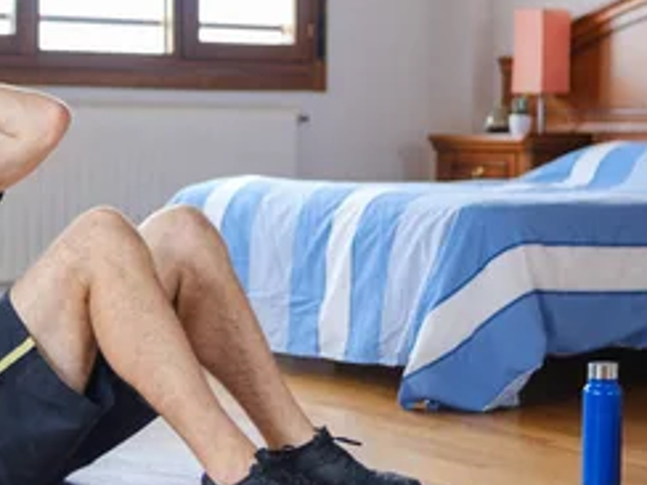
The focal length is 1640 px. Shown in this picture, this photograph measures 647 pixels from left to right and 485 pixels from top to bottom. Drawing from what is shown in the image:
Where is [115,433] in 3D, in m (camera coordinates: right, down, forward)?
(-0.33, 0.30, 2.58)

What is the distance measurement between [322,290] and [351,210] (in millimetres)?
218

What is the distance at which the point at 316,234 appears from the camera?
4159 millimetres

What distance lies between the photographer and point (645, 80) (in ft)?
19.1

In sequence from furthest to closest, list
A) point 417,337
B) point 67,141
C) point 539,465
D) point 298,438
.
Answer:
point 67,141 > point 417,337 > point 539,465 > point 298,438

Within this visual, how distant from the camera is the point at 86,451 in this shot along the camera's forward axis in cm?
260

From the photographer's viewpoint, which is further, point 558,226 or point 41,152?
point 558,226

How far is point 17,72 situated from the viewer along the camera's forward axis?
221 inches

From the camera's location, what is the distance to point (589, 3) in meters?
6.13

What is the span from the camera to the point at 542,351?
376cm

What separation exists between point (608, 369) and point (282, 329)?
1.51 meters

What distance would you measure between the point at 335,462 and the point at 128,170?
334cm

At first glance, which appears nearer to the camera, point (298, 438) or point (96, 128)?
point (298, 438)

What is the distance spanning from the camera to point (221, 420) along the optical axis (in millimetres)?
2367

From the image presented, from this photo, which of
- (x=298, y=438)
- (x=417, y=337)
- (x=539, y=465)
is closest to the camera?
(x=298, y=438)

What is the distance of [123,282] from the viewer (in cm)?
237

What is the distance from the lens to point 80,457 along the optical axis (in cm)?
262

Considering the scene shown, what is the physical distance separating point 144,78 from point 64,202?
587 millimetres

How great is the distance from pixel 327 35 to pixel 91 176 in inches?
50.0

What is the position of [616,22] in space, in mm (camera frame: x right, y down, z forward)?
(1055, -795, 5941)

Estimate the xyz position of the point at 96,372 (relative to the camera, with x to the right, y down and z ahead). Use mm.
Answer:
(-339, 194, 2443)

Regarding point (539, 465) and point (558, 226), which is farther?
point (558, 226)

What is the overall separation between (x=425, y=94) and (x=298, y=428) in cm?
432
